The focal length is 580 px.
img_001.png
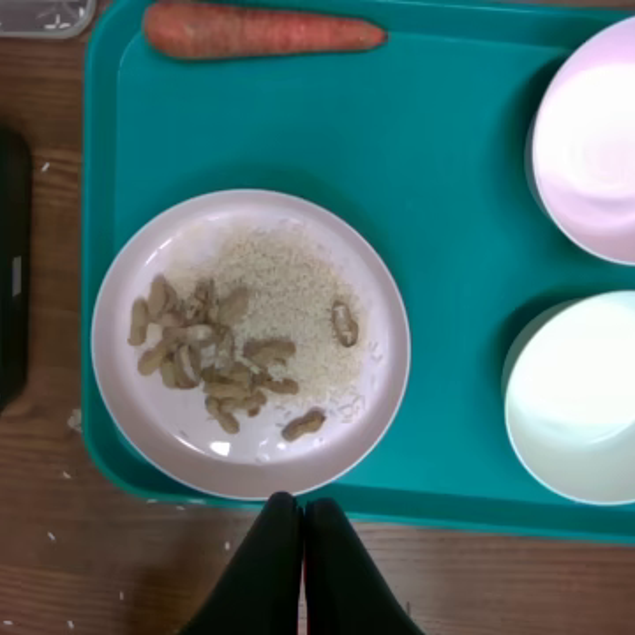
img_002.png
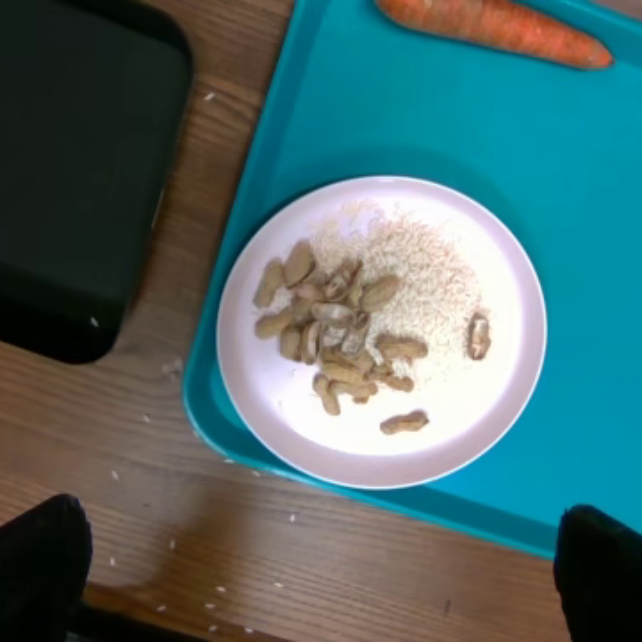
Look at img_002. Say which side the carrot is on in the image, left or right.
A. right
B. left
A
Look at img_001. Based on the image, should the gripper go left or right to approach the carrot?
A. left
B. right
A
